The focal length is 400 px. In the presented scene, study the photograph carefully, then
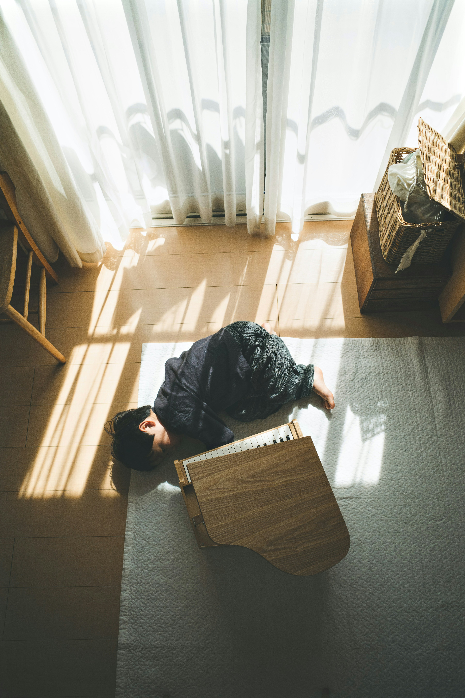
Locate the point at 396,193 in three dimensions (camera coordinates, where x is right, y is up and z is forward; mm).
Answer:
(593, 564, 1438)

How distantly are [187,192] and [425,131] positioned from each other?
1.06 m

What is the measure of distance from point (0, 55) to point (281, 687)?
2.23 m

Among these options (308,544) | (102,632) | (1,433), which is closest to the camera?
(308,544)

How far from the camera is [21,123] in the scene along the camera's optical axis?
142cm

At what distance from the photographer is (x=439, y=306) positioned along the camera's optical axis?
5.75ft

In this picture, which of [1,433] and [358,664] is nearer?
[358,664]

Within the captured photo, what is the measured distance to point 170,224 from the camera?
2.08 metres

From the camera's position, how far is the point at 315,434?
159cm

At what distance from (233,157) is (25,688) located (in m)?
2.11

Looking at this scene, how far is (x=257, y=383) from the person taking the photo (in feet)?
5.05

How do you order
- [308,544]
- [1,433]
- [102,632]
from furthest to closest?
[1,433], [102,632], [308,544]

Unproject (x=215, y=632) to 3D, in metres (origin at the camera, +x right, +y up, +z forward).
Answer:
(-0.06, -0.96, 1.35)

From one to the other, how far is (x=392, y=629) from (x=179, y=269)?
1.68 meters

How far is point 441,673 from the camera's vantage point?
127 cm

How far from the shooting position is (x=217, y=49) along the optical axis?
135 centimetres

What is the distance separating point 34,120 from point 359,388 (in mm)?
1601

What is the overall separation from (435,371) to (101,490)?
145cm

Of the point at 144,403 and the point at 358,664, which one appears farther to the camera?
the point at 144,403

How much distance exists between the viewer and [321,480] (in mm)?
1235

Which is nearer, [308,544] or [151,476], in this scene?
[308,544]

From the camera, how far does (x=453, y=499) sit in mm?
1471

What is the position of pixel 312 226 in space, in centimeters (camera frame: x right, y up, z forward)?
(41, 62, 202)
